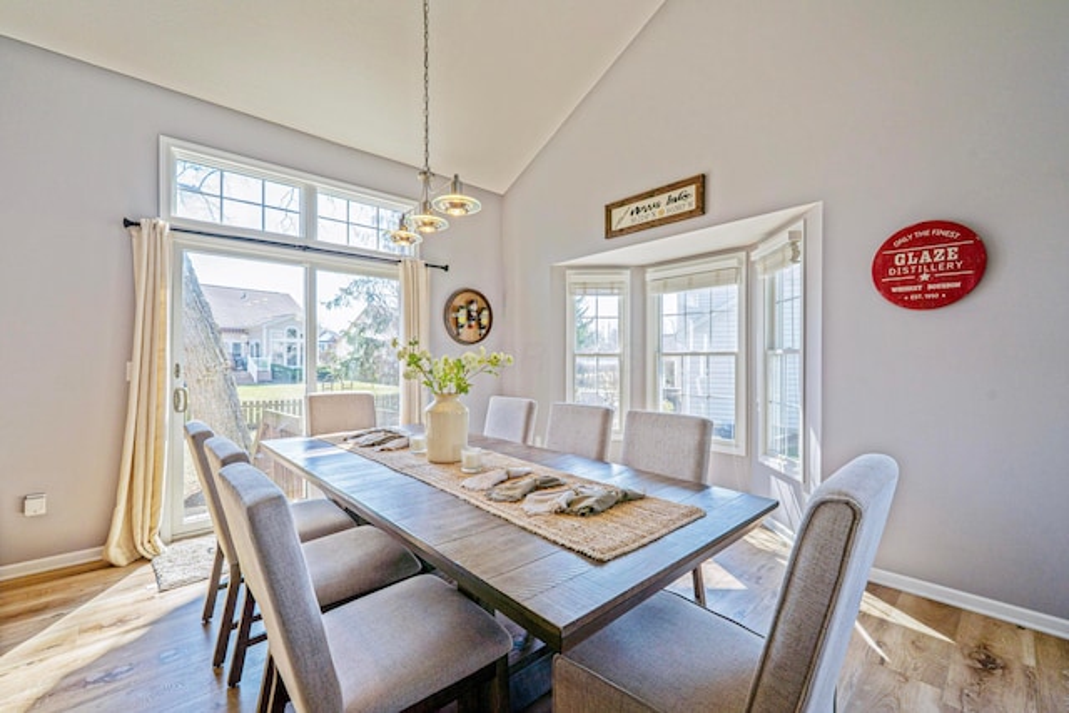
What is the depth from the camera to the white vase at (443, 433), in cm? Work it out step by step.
Opposite edges: (446, 393), (446, 464)
True size across the line of sight ≈ 32.9 cm
Size in pixels = 464 - 393 = 71 px
Focal length ≈ 460 px
Depth = focal length · true size / size in pixels = 460 · 32.9 / 71 = 213.2 cm
